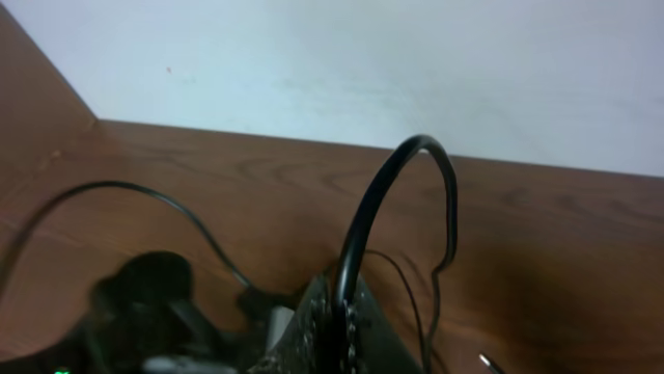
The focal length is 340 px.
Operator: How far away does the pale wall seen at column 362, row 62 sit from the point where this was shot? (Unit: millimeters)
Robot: 567 mm
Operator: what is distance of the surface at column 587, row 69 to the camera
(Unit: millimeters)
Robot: 471 mm
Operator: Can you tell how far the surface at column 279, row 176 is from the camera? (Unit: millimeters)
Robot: 698 mm
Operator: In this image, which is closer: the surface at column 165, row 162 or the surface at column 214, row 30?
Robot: the surface at column 214, row 30
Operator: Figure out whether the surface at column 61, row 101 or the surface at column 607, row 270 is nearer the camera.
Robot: the surface at column 607, row 270
